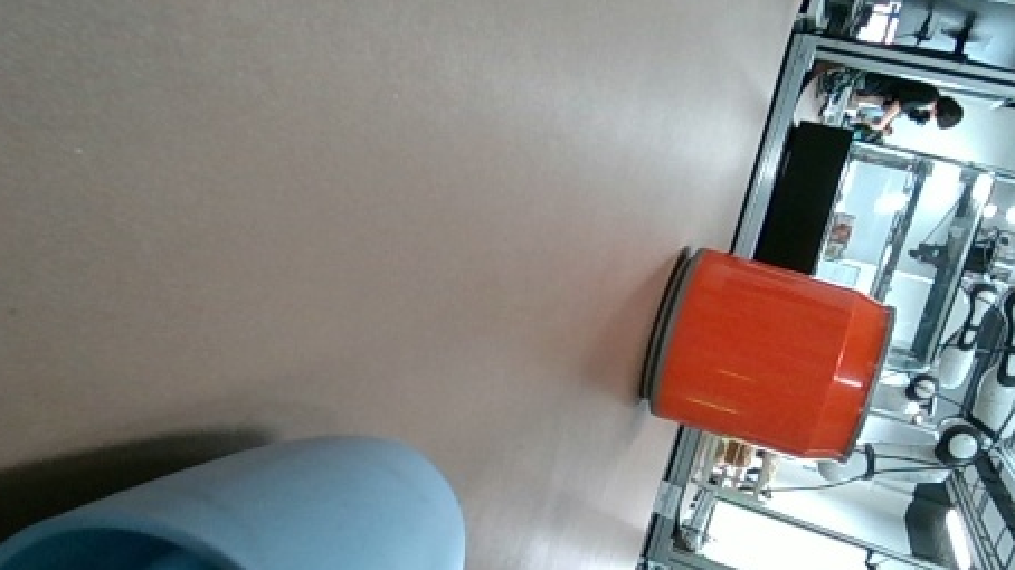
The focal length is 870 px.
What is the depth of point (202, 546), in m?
0.136
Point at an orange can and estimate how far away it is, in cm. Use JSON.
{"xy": [767, 356], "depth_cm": 79.9}
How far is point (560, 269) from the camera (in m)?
0.462
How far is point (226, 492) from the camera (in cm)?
15.6
